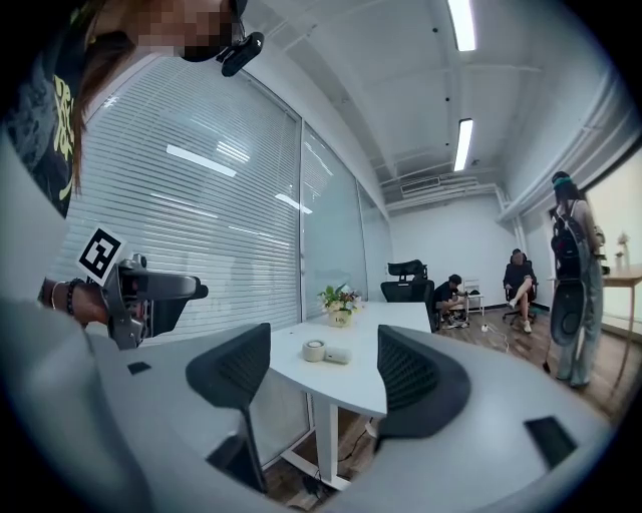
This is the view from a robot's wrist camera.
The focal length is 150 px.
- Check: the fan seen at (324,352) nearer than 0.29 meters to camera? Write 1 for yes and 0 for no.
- 0
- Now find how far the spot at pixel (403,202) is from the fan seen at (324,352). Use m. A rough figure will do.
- 4.0 meters
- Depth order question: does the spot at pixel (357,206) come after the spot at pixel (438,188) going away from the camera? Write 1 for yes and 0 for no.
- 0
